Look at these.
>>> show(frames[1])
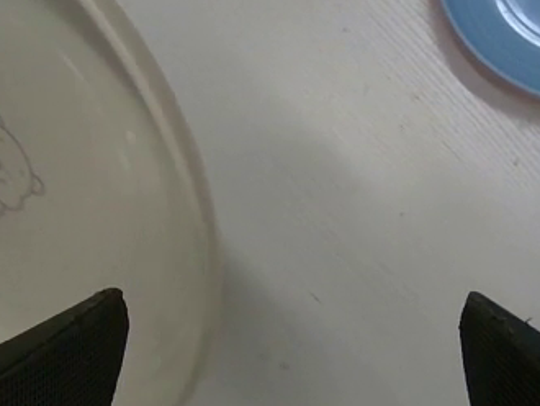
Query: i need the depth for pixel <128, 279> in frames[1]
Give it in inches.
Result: About 8.0 inches from the camera.
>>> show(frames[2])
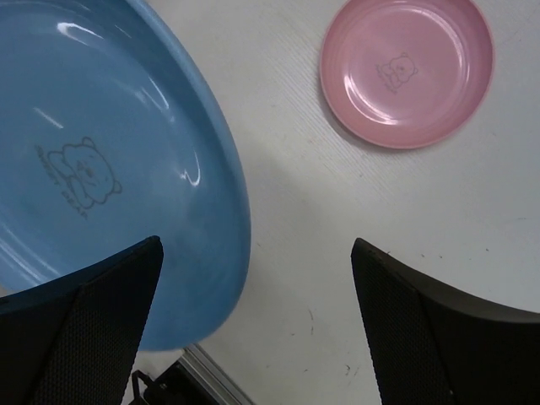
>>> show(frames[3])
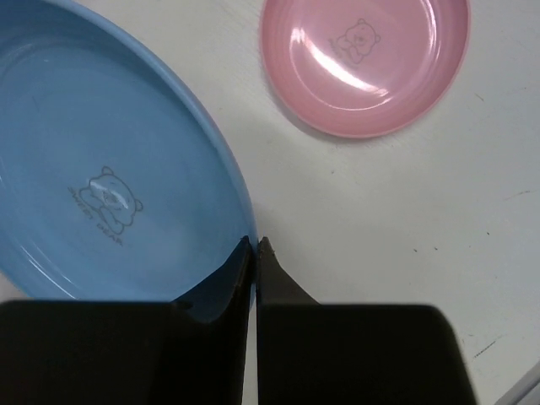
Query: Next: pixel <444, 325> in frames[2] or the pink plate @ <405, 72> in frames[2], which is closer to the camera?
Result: Pixel <444, 325> in frames[2] sits closer.
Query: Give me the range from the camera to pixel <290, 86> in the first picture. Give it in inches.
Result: 17.2 inches from the camera.
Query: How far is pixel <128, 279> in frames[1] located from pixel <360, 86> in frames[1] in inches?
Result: The distance is about 10.4 inches.
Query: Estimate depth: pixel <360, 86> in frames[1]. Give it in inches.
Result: Approximately 16.7 inches.
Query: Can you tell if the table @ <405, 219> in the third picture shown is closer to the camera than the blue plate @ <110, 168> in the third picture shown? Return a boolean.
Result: False
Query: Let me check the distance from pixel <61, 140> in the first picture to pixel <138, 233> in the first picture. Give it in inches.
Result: Straight line: 1.4 inches.
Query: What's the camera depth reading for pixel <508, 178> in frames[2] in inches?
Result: Pixel <508, 178> in frames[2] sits about 15.8 inches away.
